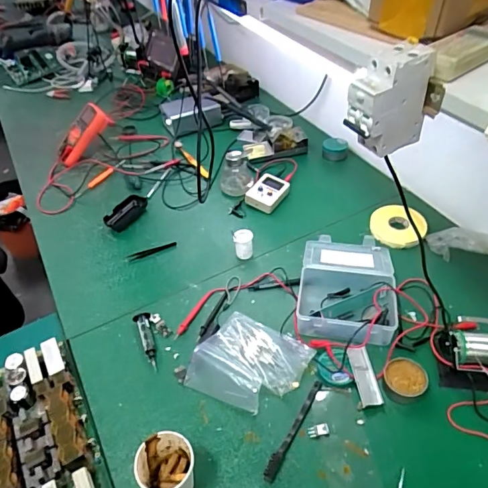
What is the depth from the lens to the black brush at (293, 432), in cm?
65.3
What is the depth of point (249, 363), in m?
0.709
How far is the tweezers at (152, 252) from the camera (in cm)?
94.2
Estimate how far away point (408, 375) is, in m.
0.673
